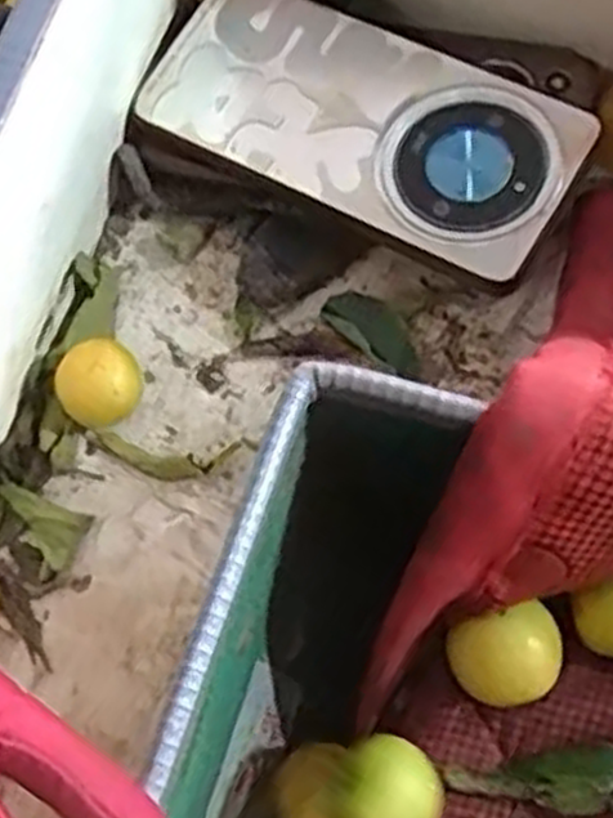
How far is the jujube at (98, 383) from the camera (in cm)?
37.9
